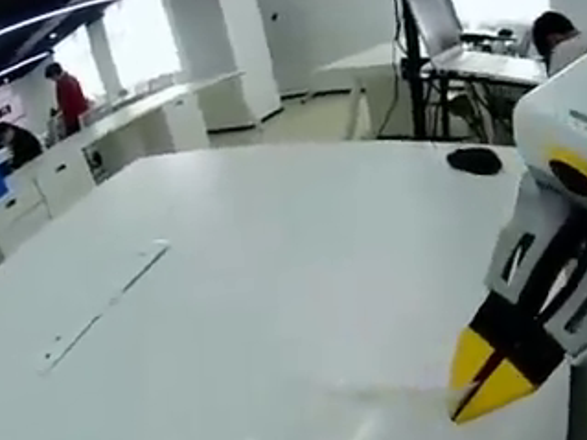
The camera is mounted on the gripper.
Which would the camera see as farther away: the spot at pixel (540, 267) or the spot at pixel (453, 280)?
the spot at pixel (453, 280)
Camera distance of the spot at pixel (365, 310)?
about 15.7 in
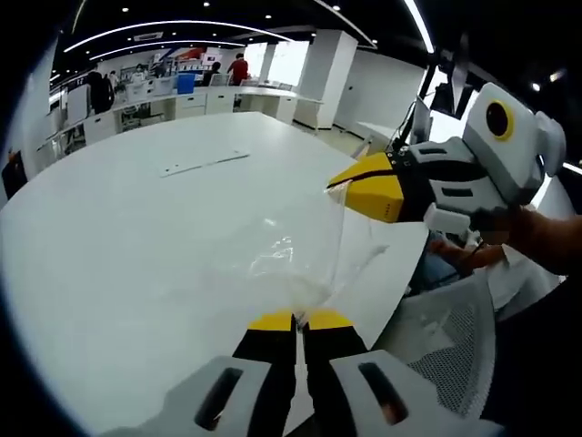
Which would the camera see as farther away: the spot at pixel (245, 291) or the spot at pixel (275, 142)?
the spot at pixel (275, 142)
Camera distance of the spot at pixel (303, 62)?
about 128.3 in
